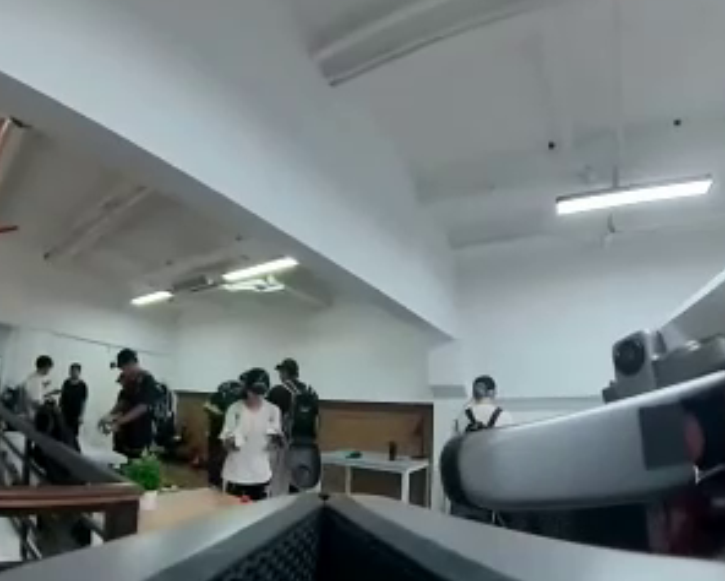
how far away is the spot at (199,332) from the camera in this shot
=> 580 centimetres
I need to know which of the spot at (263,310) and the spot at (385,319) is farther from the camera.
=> the spot at (263,310)
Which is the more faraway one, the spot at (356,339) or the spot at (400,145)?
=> the spot at (356,339)
